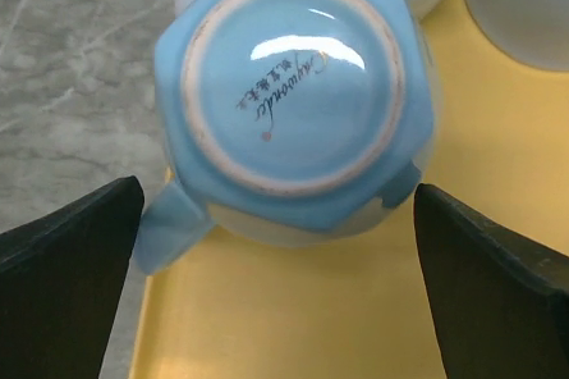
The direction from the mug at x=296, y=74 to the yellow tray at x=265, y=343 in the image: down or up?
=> Down.
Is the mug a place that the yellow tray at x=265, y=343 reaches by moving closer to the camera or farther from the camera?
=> Closer.
